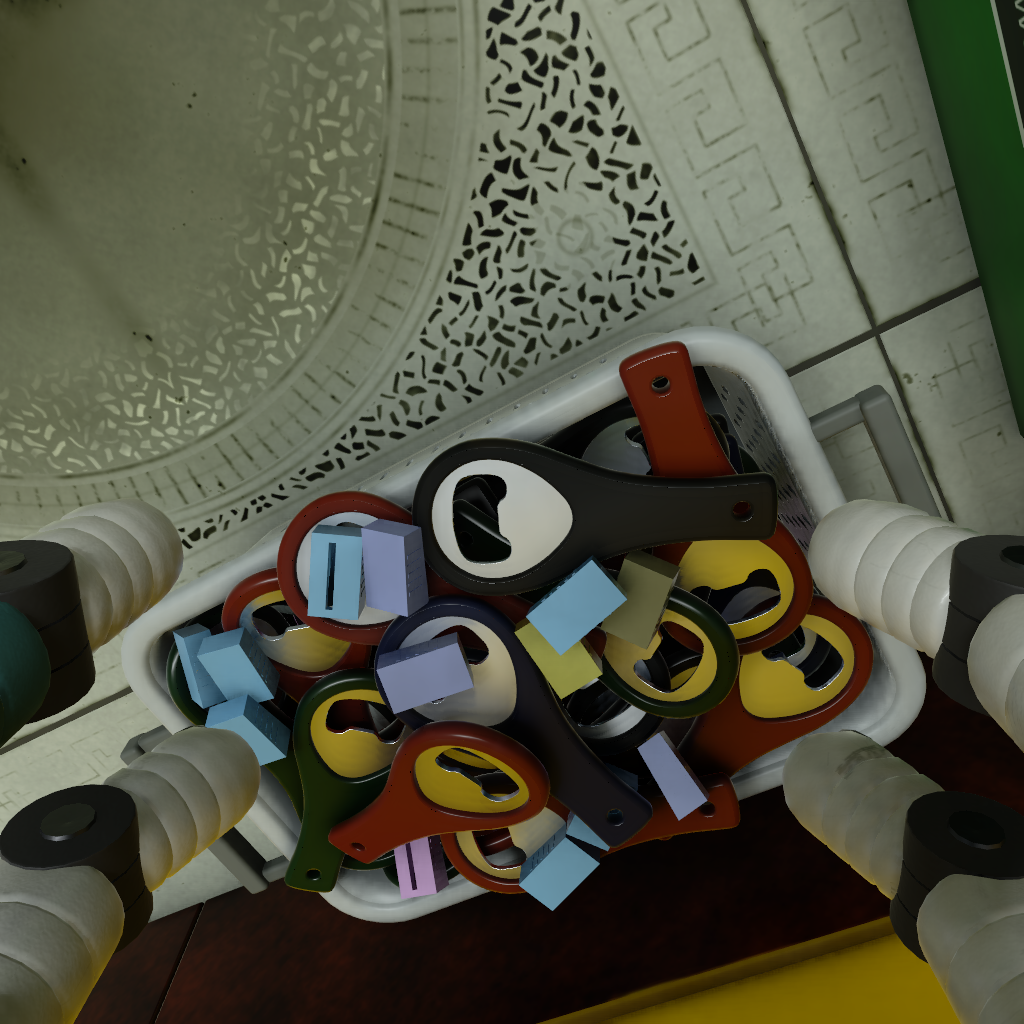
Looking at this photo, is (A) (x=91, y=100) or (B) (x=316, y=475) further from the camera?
(B) (x=316, y=475)

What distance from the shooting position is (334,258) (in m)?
0.343

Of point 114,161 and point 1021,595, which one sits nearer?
point 1021,595

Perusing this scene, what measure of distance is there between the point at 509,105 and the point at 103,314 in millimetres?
174

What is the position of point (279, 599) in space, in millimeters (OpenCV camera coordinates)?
(-78, 29, 309)

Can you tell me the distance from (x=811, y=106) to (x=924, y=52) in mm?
37

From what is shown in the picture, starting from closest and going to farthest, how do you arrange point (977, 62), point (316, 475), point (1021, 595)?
point (1021, 595)
point (977, 62)
point (316, 475)

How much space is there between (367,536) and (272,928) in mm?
279

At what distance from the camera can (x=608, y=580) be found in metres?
0.269

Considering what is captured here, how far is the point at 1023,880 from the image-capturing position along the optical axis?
10.8 centimetres

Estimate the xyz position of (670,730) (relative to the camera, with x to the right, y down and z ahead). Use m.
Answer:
(0.057, 0.078, 0.331)

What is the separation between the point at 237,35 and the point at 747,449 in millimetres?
234

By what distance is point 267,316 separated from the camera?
1.164ft

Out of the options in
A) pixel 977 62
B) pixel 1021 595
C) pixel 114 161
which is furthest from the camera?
pixel 114 161

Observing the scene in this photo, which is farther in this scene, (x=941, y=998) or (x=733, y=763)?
(x=733, y=763)

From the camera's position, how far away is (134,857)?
0.119 m

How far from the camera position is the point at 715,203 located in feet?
1.073

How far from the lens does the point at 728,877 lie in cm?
34.4

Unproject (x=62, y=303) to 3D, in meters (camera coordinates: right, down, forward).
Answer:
(-0.173, -0.080, 0.357)

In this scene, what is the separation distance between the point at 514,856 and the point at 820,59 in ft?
1.017

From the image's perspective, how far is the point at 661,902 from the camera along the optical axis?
351mm

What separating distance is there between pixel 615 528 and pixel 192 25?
22.0 cm

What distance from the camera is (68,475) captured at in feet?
1.284
